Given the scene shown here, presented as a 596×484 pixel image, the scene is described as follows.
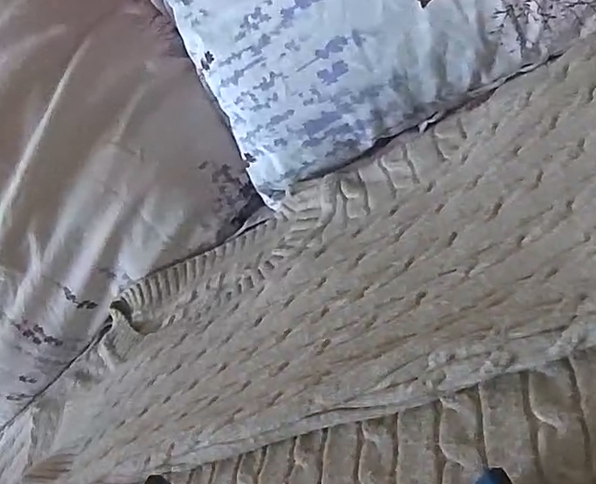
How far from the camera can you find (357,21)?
0.254m

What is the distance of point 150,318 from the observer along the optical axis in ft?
1.221

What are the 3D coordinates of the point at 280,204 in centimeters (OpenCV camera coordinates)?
(-1.1, -2.4, 33.1)

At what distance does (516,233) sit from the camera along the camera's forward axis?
6.69 inches

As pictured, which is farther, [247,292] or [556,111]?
[247,292]

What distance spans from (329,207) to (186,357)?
0.111 metres

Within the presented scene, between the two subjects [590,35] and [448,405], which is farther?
[590,35]

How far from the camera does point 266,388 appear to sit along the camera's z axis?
0.209 meters

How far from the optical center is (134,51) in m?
0.338

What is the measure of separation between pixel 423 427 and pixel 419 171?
137 mm

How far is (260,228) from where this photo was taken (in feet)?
1.124

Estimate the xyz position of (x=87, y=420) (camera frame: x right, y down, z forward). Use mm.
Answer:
(-140, 112, 320)

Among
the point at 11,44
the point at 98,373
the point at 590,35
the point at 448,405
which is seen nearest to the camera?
the point at 448,405

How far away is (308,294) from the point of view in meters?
0.238

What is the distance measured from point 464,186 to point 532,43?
0.316ft

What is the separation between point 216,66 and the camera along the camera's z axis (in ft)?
1.008

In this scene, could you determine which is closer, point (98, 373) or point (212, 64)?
point (212, 64)

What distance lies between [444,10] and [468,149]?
7.2 cm

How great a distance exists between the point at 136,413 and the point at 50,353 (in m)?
0.190

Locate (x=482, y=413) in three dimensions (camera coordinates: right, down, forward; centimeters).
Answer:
(4.9, 4.5, 13.2)

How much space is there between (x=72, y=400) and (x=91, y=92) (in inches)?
8.82

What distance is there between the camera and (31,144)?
0.343 metres

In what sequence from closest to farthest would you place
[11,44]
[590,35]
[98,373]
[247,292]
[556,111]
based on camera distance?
1. [556,111]
2. [590,35]
3. [247,292]
4. [11,44]
5. [98,373]
